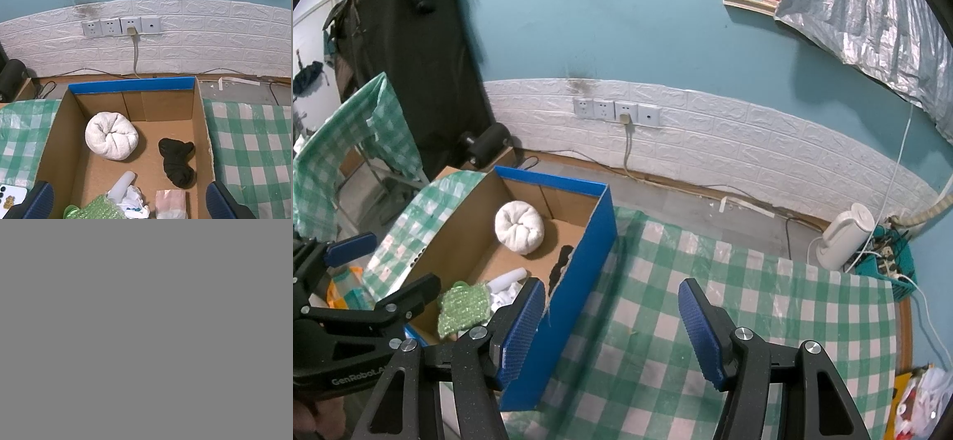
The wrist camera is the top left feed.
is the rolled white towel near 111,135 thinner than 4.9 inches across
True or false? True.
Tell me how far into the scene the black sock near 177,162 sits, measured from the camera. It's roughly 12.6 inches from the lens.
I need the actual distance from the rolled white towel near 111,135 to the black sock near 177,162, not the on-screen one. That's roughly 4.6 inches.
